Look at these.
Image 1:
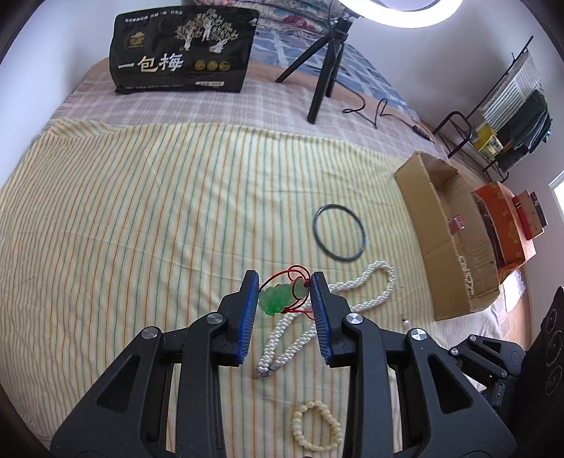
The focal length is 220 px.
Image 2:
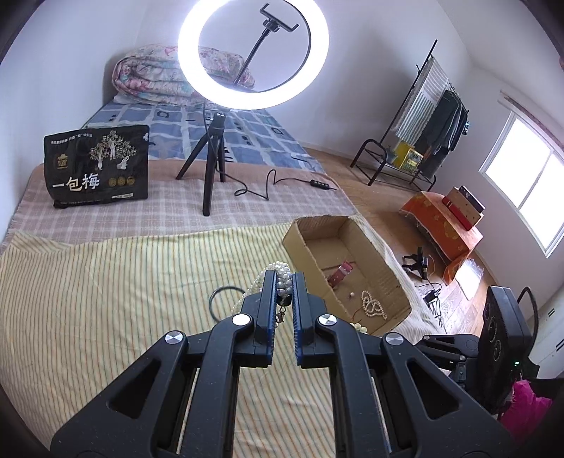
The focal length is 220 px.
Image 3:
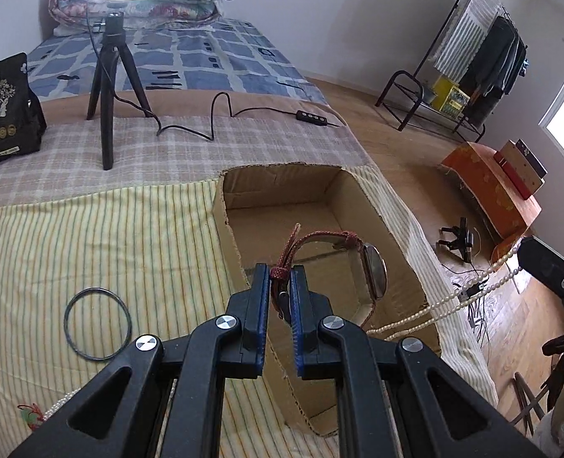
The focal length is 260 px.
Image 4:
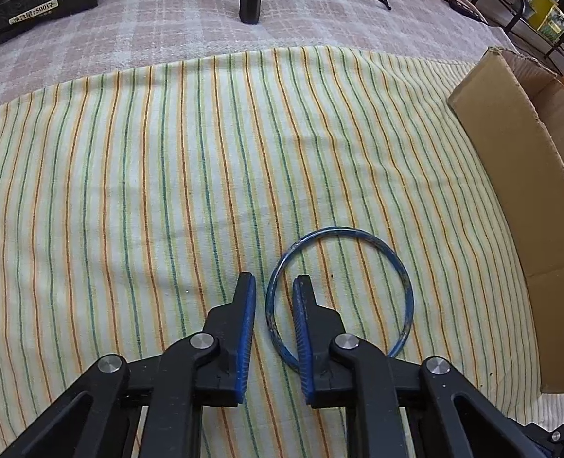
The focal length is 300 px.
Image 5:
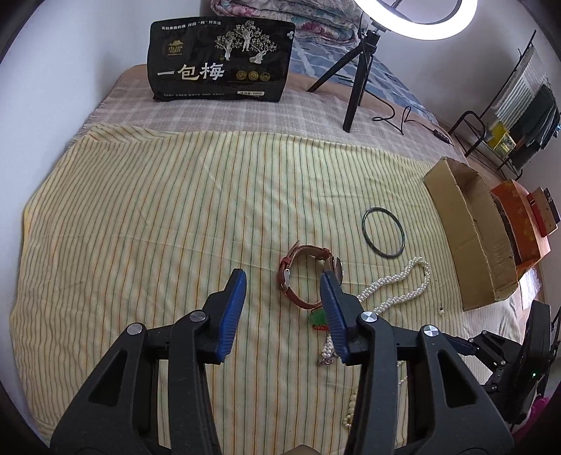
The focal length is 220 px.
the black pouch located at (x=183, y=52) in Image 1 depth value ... 9 in
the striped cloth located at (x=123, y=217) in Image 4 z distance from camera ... 4 in
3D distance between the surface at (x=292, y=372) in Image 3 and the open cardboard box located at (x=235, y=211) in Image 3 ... 7 in
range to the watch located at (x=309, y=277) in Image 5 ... 8 in
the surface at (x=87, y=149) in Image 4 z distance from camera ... 5 in
